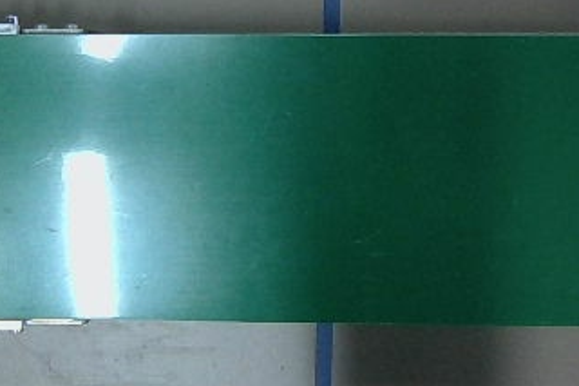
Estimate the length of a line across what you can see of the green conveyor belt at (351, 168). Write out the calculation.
Real span ~ 14.8 cm
Endpoints: (350, 322), (353, 35)
Apparent span = sqrt((353 - 350)**2 + (322 - 35)**2) = 287 px
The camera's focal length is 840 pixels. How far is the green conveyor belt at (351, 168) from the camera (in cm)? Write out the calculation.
Distance = focal length * real span / apparent span = 840 * 14.8 / 287 = 43.3 cm
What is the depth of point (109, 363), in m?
0.513
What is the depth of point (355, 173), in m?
0.431
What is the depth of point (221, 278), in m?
0.436
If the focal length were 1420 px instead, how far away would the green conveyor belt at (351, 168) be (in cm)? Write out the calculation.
Distance = focal length * real span / apparent span = 1420 * 14.8 / 287 = 73.2 cm
